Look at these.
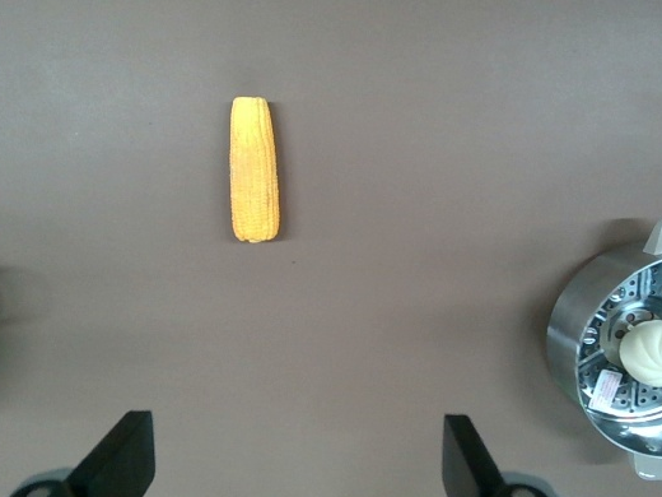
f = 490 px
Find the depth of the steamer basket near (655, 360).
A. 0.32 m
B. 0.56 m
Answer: B
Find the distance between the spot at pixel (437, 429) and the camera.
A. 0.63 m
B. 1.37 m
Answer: A
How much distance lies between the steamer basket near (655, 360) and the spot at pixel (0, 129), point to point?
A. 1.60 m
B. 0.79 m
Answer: B
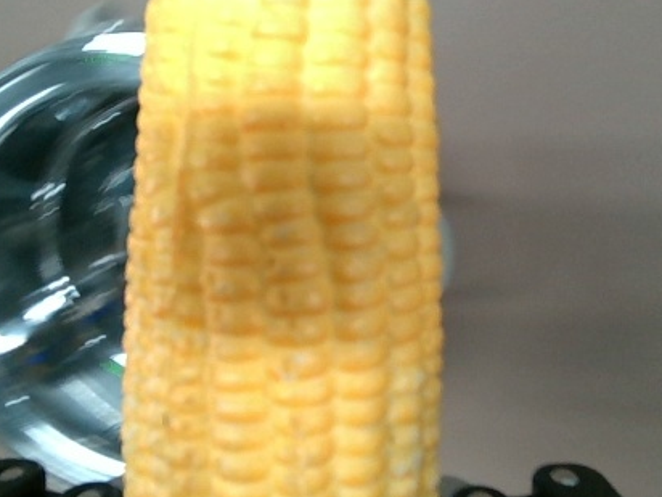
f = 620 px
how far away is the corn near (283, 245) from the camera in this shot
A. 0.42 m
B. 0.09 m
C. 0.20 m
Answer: B
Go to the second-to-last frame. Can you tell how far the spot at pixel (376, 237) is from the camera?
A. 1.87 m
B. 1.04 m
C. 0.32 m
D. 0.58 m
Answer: D
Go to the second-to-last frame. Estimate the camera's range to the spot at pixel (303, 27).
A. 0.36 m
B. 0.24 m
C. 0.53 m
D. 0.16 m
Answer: C
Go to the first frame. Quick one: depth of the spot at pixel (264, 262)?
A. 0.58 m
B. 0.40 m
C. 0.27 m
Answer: A
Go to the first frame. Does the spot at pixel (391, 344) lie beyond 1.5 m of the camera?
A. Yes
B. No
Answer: B
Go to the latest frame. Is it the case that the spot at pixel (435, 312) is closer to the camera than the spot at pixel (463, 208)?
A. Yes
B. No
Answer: A
